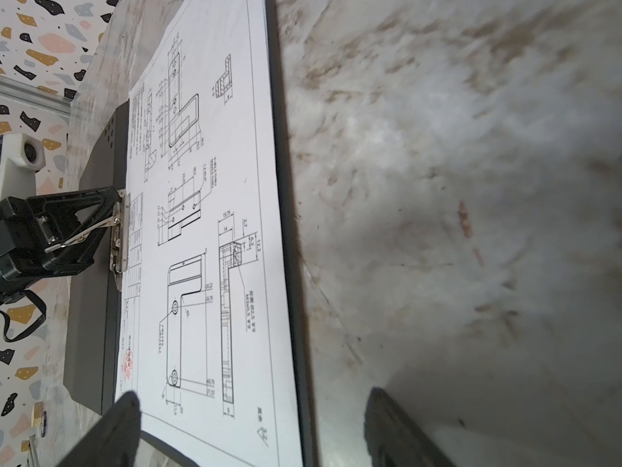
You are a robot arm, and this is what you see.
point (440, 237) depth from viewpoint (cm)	10
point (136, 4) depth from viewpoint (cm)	34
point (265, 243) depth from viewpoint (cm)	14
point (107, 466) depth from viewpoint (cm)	7
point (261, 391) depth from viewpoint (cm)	13
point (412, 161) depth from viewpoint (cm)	10
